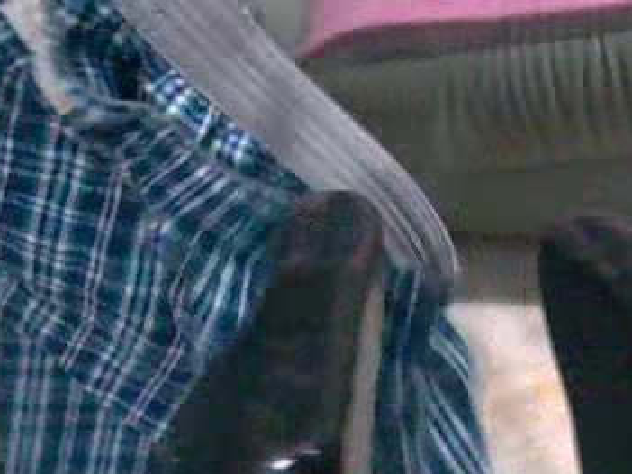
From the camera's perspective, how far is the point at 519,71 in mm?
741

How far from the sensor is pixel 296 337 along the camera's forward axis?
0.219ft

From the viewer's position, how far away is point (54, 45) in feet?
0.69

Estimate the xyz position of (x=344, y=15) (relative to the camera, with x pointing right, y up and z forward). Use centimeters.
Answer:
(3.4, 26.1, 85.2)

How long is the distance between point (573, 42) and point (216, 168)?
1.943 feet

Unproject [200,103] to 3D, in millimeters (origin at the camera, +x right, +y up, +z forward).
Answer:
(-31, 36, 203)

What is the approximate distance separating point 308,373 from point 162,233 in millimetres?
178

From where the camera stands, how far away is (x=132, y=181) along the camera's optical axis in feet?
0.76

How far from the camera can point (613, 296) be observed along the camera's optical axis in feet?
0.24

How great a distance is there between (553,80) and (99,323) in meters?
0.59

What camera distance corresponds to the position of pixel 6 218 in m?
0.25

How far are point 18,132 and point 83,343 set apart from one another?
7.9 centimetres

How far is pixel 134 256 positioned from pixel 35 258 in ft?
0.12

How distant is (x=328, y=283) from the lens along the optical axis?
7.3 cm

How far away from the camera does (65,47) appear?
20.9 cm

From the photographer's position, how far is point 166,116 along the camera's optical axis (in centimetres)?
20.8

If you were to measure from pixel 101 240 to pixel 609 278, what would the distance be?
198mm

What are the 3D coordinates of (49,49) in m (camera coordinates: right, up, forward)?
(-0.073, 0.052, 0.210)
